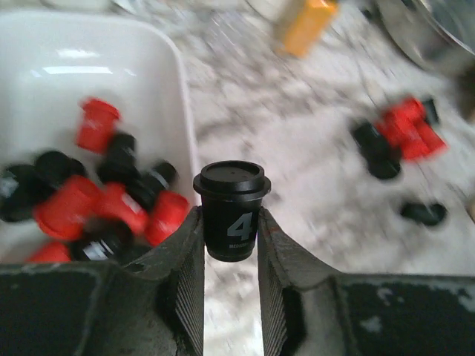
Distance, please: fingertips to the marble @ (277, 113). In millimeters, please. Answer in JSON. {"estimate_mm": 233}
